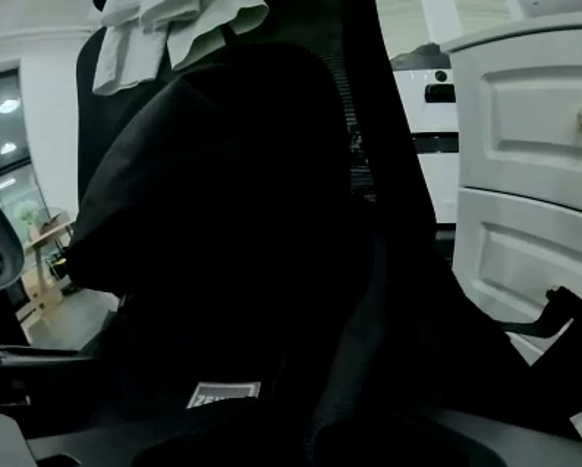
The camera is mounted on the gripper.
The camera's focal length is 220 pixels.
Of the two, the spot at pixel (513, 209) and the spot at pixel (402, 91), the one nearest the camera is the spot at pixel (513, 209).
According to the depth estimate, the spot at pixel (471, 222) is 321 millimeters from the camera.
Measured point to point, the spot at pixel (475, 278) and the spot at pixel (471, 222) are 110 millimeters apart.
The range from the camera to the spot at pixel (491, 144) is 255 millimeters.
